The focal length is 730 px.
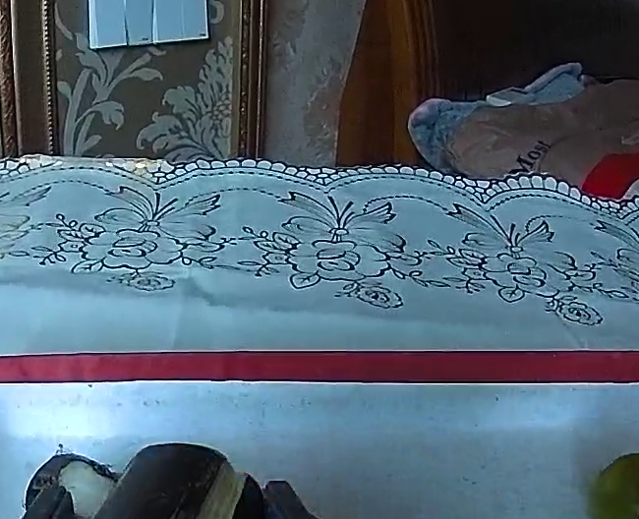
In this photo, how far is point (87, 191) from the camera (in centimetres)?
50.2

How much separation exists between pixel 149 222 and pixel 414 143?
0.761 m

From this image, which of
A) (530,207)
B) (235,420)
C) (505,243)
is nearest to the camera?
(235,420)

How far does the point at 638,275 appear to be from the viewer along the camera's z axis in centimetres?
48.1

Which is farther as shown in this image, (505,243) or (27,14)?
(27,14)

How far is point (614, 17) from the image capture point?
193.6cm

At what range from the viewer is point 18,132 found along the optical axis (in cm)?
76.4

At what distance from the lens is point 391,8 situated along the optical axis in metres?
1.143

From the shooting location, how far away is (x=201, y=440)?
0.267 metres

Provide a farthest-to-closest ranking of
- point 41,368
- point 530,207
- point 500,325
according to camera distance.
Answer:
1. point 530,207
2. point 500,325
3. point 41,368

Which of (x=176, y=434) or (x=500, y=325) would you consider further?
(x=500, y=325)

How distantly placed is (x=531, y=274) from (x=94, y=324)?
0.269m

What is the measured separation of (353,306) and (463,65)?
98.9 centimetres

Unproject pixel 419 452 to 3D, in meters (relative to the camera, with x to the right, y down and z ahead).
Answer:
(0.040, 0.073, 0.274)

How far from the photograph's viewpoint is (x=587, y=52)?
1.761m

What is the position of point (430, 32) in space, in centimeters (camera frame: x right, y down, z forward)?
(19.3, -37.2, 117.2)

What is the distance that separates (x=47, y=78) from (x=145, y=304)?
519 mm

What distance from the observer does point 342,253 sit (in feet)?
1.476

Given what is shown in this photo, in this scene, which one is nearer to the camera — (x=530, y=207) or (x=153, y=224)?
(x=153, y=224)

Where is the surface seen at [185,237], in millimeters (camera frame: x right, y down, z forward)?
(-82, -14, 445)

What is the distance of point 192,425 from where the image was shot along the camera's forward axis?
0.878ft

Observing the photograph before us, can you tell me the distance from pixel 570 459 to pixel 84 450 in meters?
0.192

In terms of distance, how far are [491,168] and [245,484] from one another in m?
0.974
